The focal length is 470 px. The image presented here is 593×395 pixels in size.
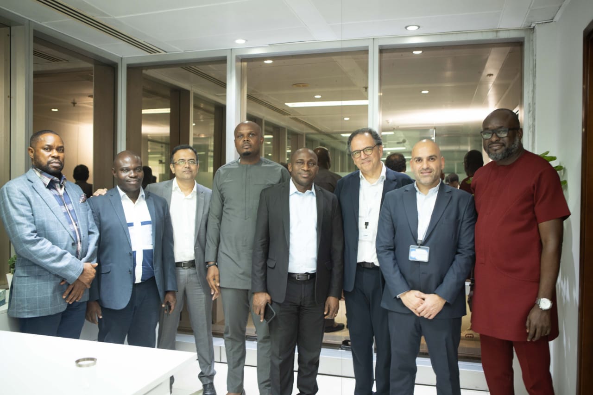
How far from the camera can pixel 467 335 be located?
13.4 ft

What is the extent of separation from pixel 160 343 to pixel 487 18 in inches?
137

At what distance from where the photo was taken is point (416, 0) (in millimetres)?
3260

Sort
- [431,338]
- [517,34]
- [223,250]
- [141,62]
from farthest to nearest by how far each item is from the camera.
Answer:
[141,62]
[517,34]
[223,250]
[431,338]

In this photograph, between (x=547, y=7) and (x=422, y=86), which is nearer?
(x=547, y=7)

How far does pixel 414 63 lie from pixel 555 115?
48.8 inches

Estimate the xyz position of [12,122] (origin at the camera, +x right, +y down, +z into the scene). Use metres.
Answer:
(-2.31, -0.61, 3.81)

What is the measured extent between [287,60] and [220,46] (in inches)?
25.6

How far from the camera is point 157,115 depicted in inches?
191

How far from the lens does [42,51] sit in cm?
411

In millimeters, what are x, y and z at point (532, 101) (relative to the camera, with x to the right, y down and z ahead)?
(1922, -781, 3818)

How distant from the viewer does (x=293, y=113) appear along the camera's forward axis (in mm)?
4469

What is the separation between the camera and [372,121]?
13.7 ft

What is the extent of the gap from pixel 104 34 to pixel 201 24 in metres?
0.95

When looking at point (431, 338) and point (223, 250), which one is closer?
point (431, 338)

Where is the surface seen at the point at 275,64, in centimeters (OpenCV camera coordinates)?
(-20, -128, 451)

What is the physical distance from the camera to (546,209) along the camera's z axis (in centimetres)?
241

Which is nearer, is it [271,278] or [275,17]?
[271,278]

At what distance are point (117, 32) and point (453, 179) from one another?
10.3ft

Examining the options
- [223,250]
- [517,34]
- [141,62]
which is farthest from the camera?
[141,62]

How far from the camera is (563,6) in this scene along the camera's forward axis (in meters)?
3.33

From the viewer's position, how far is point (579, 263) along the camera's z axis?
2945mm

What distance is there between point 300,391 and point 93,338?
1761mm
